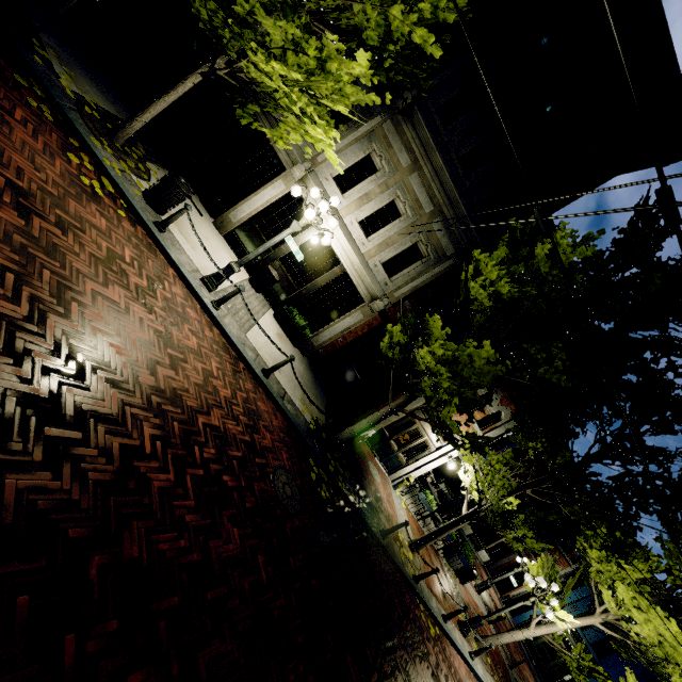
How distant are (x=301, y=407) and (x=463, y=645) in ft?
32.5

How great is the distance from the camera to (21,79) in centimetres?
599

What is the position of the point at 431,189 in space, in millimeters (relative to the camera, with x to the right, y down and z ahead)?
(2936, -4951, 11117)

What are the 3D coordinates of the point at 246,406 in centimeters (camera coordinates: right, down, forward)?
(-194, 135, 702)

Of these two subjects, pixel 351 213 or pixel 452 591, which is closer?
pixel 351 213

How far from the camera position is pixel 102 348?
4395mm

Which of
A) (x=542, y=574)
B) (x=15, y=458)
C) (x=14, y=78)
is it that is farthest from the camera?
(x=542, y=574)

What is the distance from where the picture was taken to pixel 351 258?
11.6m

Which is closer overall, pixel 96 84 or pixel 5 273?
pixel 5 273

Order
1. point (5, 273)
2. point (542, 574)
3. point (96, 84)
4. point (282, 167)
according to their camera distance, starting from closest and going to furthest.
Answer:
point (5, 273)
point (96, 84)
point (282, 167)
point (542, 574)

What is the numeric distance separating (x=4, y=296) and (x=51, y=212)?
2004mm

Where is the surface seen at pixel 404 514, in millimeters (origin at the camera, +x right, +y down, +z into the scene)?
(2554, 6974, 13734)

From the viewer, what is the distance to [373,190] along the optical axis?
11.1m

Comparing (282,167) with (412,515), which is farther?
(412,515)

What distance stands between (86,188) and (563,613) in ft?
56.6

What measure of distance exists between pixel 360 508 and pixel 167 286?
24.5 ft

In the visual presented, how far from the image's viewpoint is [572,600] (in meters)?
27.2

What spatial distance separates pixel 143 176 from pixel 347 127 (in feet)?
21.1

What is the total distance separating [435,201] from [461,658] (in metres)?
14.7

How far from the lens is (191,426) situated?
5137 millimetres

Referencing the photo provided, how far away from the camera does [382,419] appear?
9.42 meters

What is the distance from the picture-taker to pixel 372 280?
1169cm

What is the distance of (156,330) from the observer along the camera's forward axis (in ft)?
18.4
